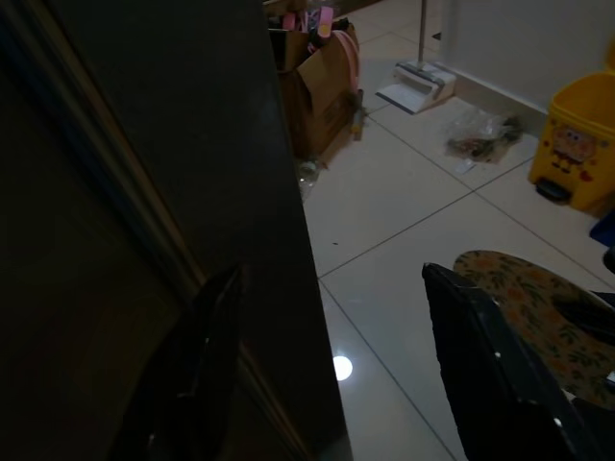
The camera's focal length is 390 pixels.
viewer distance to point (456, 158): 103 cm
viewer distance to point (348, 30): 99 cm
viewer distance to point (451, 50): 112 cm
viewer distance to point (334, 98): 100 cm
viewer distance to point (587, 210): 88 cm
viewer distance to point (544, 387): 7 cm
